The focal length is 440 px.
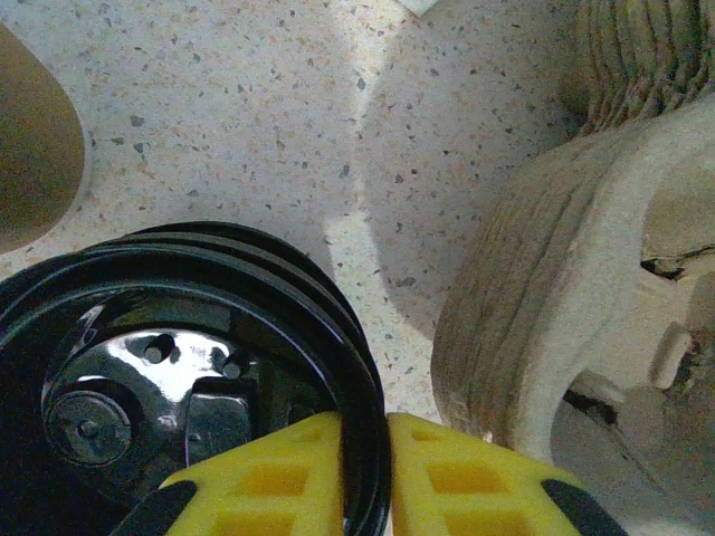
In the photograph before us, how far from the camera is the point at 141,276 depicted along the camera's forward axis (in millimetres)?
79

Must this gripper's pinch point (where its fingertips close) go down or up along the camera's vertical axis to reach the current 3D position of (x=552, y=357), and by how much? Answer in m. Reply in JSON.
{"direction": "up", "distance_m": 0.018}

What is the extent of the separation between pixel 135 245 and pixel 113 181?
0.081m

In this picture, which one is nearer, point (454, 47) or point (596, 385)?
point (596, 385)

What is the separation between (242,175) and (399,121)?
6.0 cm

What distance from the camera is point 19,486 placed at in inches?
3.65

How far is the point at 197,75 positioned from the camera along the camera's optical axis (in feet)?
0.484

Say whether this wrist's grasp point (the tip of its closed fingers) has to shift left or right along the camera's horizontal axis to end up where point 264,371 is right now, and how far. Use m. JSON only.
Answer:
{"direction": "left", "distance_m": 0.022}

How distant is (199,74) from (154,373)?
0.344 ft

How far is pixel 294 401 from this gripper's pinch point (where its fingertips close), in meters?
0.017

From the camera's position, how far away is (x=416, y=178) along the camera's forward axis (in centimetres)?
16.3

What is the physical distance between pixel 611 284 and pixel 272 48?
0.131 metres

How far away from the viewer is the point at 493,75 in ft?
0.545

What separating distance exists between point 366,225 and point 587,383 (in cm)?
8.8

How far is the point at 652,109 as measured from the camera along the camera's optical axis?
0.347 ft

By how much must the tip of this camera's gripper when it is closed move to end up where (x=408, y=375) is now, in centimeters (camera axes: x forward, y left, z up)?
(7.5, -1.7, -0.5)

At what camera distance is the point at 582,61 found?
5.26 inches

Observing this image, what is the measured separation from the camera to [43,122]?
10.4 centimetres

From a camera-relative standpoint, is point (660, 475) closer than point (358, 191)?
Yes

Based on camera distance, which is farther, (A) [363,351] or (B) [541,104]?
(B) [541,104]

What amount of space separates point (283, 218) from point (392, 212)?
40 mm

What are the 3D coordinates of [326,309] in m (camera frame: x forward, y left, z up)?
(0.089, 0.007, -0.008)

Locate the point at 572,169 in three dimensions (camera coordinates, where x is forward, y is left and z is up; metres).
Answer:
(0.097, -0.048, 0.023)

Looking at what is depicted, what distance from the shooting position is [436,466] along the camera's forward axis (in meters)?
0.069

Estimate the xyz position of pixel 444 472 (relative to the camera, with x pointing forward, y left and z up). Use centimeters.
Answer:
(7.0, -1.4, -3.2)

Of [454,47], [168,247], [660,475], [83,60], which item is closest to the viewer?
[168,247]

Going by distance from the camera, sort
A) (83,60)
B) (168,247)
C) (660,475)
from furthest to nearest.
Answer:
1. (83,60)
2. (660,475)
3. (168,247)
